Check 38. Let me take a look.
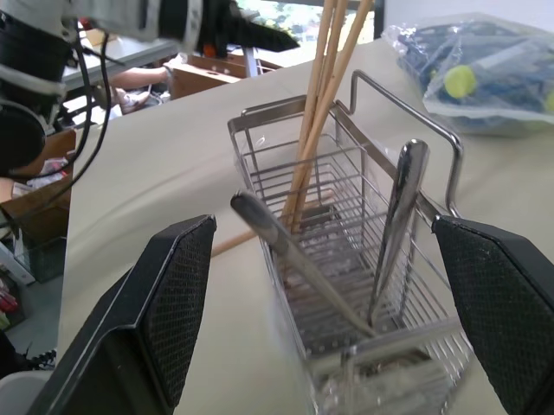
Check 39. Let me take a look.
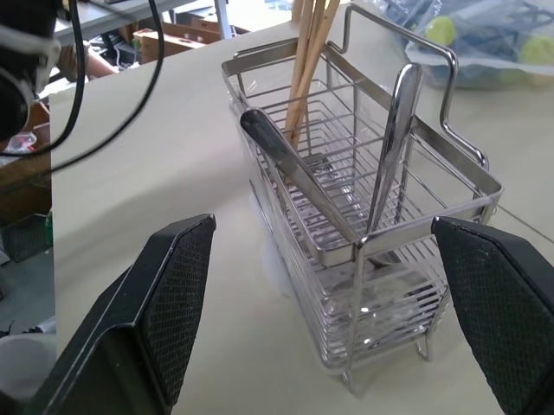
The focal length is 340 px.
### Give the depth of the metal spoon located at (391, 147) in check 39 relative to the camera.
17.5 centimetres

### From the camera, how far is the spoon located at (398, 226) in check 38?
16.3 centimetres

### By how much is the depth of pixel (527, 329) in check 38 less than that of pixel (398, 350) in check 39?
16.7 centimetres

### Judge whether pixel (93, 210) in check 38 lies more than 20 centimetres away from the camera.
Yes

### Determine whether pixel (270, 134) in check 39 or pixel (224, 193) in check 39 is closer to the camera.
Pixel (270, 134) in check 39

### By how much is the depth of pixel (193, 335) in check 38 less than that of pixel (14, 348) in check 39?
32.0 centimetres

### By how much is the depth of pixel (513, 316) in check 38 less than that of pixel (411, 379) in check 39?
14.9 centimetres

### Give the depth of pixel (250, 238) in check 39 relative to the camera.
31.3 centimetres

